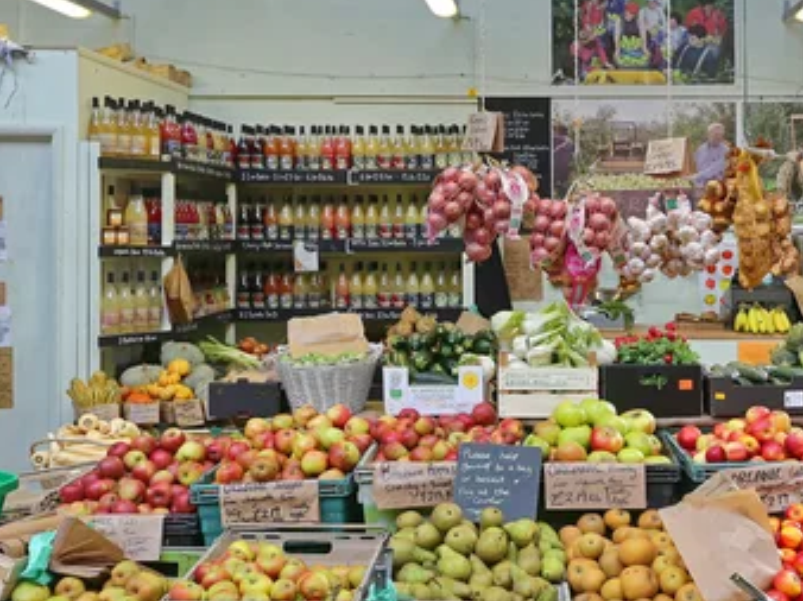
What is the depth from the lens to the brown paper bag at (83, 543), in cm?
398.4
